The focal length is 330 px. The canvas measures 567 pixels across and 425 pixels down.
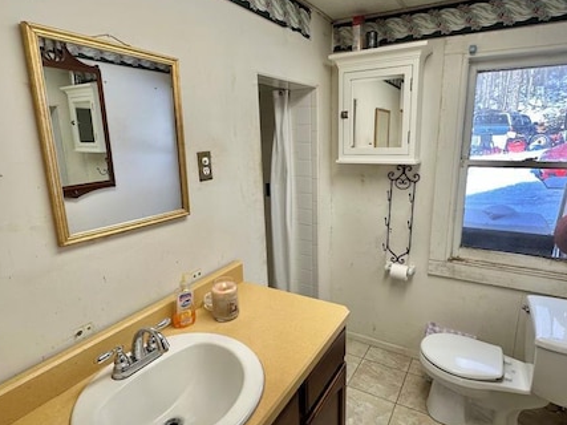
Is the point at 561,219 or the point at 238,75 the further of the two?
the point at 561,219

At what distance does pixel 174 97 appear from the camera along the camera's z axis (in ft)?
3.80

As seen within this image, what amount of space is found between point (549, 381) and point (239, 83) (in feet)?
5.99

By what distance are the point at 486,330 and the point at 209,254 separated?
173cm

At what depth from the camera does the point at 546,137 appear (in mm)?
1698

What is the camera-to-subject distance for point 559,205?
1720mm

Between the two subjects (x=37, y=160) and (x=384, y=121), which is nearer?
(x=37, y=160)

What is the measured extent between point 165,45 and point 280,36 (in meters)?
0.70

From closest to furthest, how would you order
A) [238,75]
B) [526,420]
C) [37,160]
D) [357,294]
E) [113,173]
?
[37,160] → [113,173] → [238,75] → [526,420] → [357,294]

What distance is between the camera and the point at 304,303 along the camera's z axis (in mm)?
1306

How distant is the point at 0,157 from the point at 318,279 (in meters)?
1.84

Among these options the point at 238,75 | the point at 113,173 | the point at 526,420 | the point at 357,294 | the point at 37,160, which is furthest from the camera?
the point at 357,294

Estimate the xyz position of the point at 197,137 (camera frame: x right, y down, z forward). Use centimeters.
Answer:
(-32, -28, 127)

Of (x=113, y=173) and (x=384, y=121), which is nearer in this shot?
(x=113, y=173)

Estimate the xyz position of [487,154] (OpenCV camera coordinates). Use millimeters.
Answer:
(1181, -332, 1850)

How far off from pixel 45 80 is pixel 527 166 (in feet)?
6.96

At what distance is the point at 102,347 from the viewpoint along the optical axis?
0.99 meters

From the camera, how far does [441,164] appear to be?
190 cm

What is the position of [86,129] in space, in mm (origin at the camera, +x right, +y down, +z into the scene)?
(-546, -232, 967)

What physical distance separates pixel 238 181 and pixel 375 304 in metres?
1.42

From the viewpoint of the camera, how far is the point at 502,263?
1.87 meters

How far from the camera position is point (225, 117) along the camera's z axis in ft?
4.52

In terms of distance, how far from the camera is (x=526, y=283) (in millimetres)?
1783
